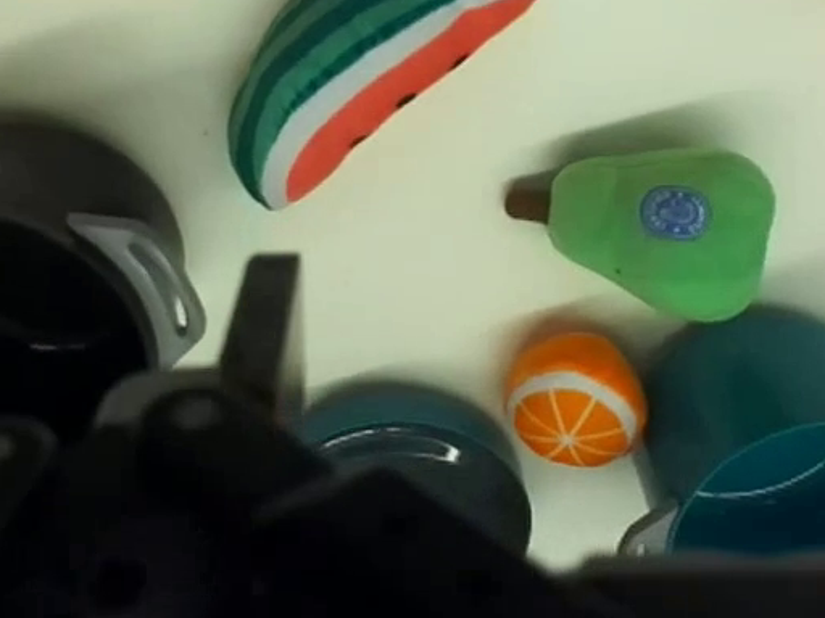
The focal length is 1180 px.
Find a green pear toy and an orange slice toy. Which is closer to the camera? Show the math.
Green pear toy: pixel (671, 227), depth ≈ 41.5 cm
Orange slice toy: pixel (576, 403), depth ≈ 47.3 cm
Compare the depths: 41.5 < 47.3
Closer to the camera: green pear toy
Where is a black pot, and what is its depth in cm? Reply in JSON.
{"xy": [39, 176], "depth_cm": 39.0}
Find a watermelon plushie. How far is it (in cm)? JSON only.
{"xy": [395, 47], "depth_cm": 38.3}
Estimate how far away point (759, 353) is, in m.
0.46
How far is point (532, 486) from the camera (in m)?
0.54
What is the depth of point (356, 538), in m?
0.09
